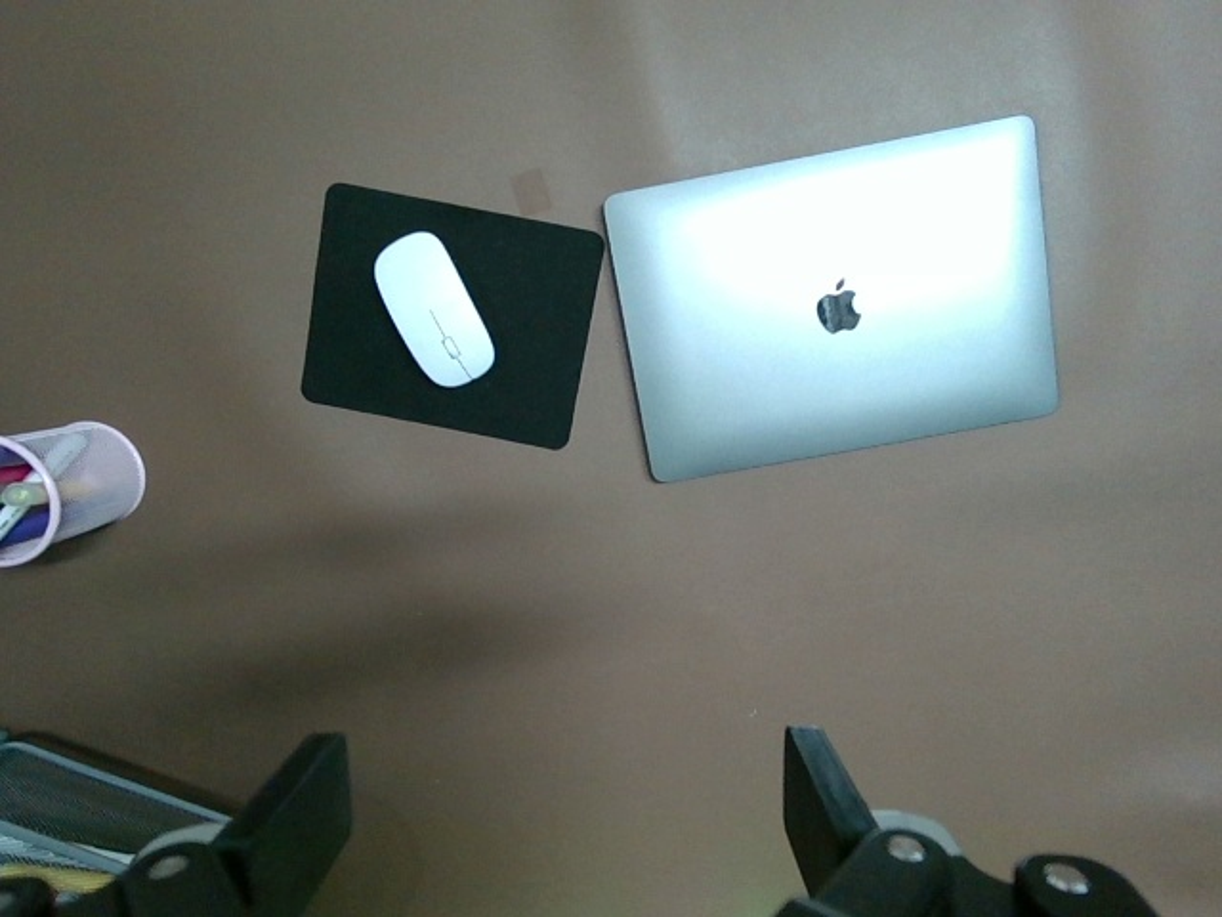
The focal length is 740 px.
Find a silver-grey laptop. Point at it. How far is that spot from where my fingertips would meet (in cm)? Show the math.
Where the fingertips would meet: at (570, 746), depth ~ 16.4 cm
Silver-grey laptop: at (842, 300), depth ~ 52.7 cm
Ahead = object depth - fingertip depth = 52.7 - 16.4 = 36.3 cm
Right of the fingertips ~ 17.2 cm
Down from the fingertips ~ -18.1 cm
Total distance = sqrt(ahead**2 + right**2 + down**2) = sqrt(36.3**2 + 17.2**2 + (-18.1)**2) = 44.1 cm
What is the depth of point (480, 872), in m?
0.624
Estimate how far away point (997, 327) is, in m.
0.527
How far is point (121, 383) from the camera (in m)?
0.564
